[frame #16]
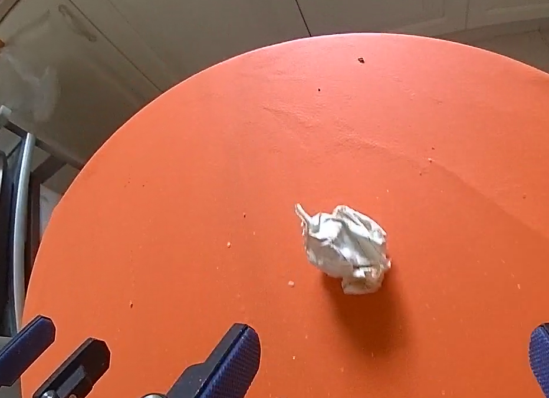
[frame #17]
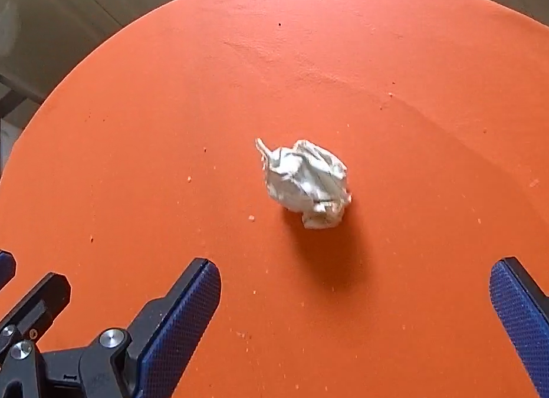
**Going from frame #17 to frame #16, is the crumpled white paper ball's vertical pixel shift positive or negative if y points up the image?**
negative

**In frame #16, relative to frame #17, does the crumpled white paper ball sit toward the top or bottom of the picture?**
bottom

